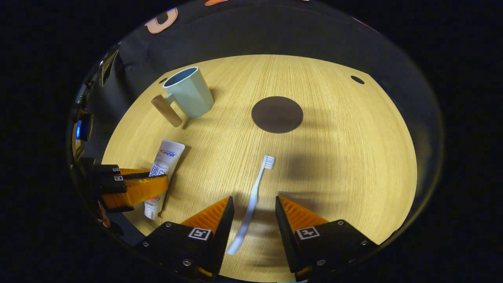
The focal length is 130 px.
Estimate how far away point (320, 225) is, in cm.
6.6
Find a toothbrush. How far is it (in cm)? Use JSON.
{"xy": [268, 162], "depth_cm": 16.4}
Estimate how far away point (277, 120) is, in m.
0.196
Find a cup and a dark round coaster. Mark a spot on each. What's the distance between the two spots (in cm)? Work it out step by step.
Cup: at (186, 87), depth ≈ 15.9 cm
Dark round coaster: at (276, 111), depth ≈ 20.5 cm
Difference across the image ≈ 15.2 cm
Depth difference = 20.5 - 15.9 = 4.6 cm
Distance = sqrt(difference across the image^2 + depth difference^2) = sqrt(15.2^2 + 4.6^2) = 15.9 cm
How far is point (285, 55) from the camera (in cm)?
34.7
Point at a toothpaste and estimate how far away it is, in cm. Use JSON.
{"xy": [171, 148], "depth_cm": 16.8}
